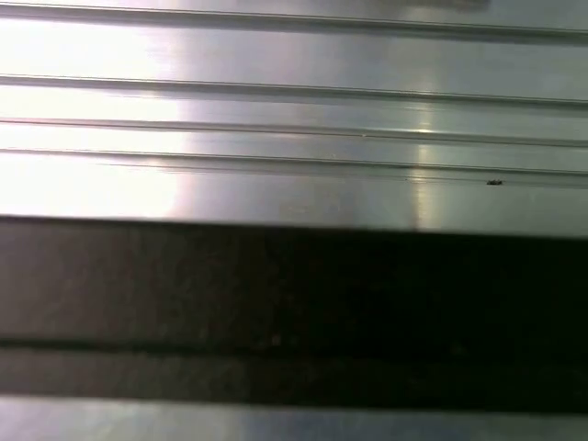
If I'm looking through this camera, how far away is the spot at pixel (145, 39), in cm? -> 19.9
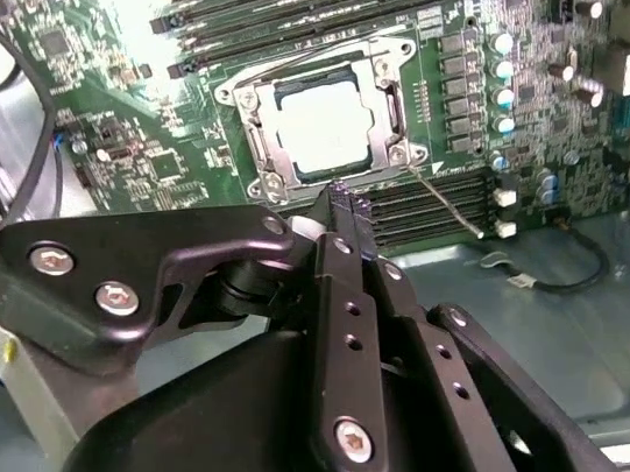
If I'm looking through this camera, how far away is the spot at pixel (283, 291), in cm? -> 11.2
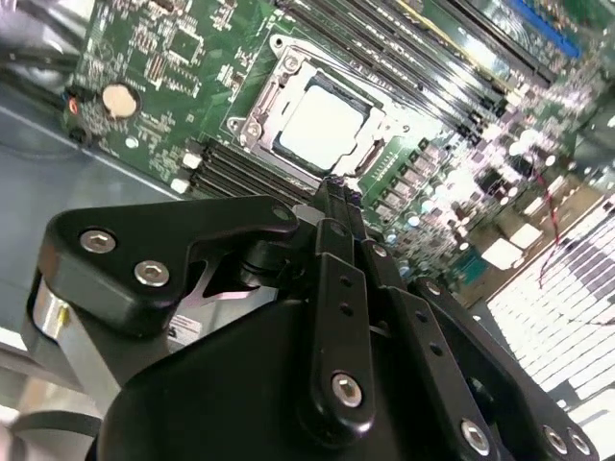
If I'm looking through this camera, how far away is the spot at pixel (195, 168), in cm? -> 24.5
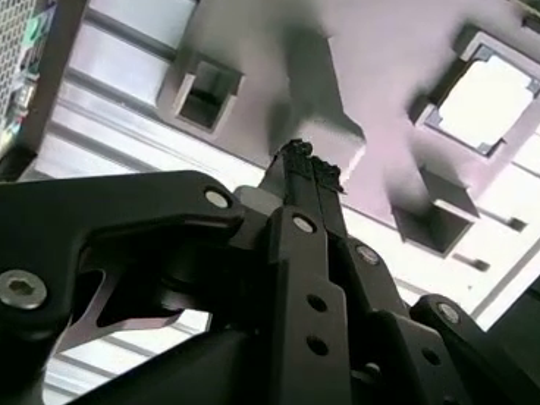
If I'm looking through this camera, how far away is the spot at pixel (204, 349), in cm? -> 8.2
